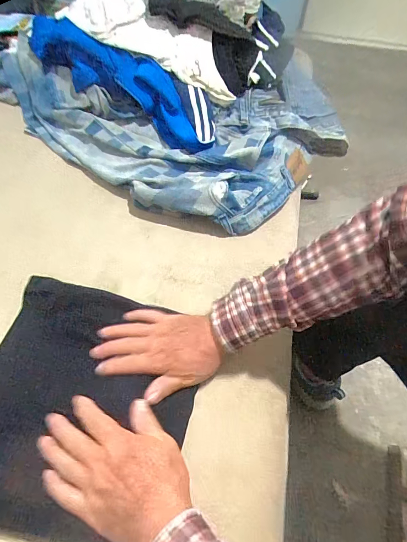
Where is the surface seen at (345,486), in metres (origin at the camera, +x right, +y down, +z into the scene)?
(0.293, 0.445, 0.668)

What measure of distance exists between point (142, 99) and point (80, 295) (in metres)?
0.44

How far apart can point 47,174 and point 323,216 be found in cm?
89.5

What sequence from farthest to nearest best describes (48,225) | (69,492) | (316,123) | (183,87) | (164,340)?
(316,123) > (183,87) > (48,225) > (164,340) > (69,492)

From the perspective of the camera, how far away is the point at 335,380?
687mm

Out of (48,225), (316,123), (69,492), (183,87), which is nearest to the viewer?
(69,492)

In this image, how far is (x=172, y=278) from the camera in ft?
1.75

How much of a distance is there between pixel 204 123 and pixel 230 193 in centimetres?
22.4

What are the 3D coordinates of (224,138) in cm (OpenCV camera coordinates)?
(4.6, -28.6, 69.9)

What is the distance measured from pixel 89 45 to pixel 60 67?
9.7 centimetres

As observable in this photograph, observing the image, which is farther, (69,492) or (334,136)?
(334,136)

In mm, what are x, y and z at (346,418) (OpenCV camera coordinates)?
(328, 339, 744)

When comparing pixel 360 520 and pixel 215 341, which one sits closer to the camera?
pixel 215 341

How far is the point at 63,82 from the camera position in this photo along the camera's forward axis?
0.72 m

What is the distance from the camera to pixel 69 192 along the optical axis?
0.65 meters

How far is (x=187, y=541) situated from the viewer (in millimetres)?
264

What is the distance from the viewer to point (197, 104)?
2.255ft

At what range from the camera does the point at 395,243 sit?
30.2cm

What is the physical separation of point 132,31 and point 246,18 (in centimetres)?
23.1

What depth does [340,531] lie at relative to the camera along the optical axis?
62.2cm

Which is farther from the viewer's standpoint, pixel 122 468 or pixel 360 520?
pixel 360 520

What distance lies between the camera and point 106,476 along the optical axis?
1.084 ft

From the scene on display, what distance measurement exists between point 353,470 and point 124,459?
57.4cm
